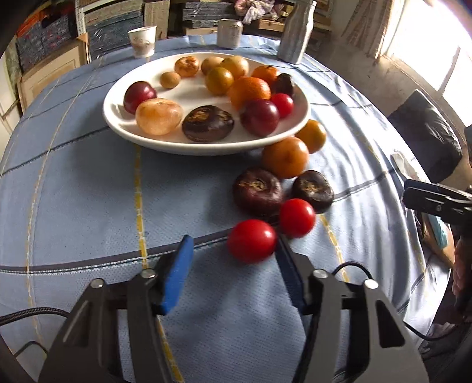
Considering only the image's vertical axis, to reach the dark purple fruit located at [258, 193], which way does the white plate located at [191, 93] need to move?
down
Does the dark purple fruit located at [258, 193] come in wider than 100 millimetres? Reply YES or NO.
NO.
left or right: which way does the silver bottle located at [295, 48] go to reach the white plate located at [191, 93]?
left
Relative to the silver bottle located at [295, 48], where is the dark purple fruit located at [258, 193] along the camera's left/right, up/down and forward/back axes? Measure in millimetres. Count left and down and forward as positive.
[+143, +379, -202]
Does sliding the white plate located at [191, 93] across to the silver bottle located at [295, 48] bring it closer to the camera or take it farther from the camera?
farther
